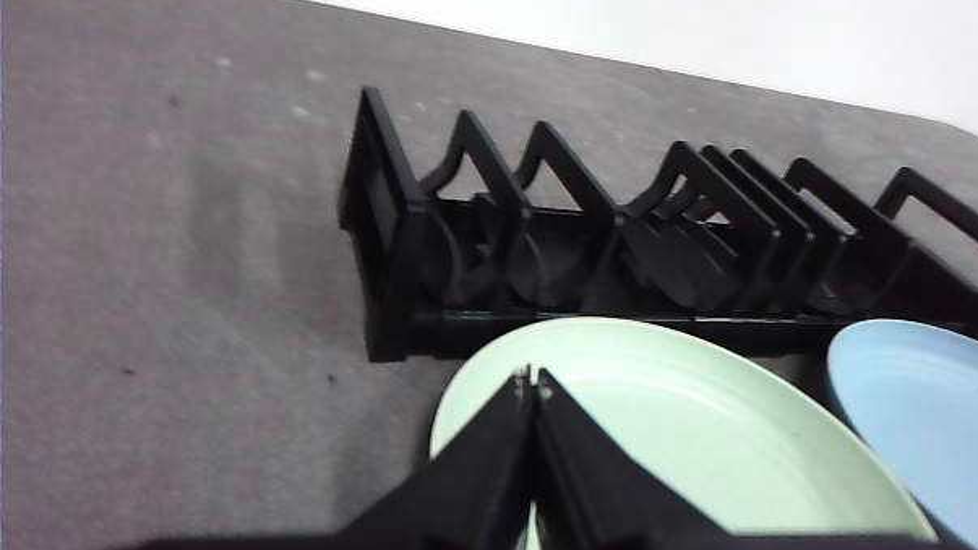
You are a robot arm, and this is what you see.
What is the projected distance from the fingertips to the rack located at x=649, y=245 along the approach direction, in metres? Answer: 0.299 metres.
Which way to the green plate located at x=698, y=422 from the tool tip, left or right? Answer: Right.
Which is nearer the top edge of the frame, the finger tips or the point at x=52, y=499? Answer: The finger tips.
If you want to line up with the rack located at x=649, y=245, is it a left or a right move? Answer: Right.
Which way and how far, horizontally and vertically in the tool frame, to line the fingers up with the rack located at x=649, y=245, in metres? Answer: Right: 0.071 metres, down: 0.084 metres.
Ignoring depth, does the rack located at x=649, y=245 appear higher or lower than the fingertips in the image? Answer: Higher.
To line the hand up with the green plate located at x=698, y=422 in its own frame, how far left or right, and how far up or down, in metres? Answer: Right: 0.078 metres, down: 0.128 metres.
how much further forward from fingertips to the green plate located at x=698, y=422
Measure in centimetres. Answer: 18.1 centimetres.
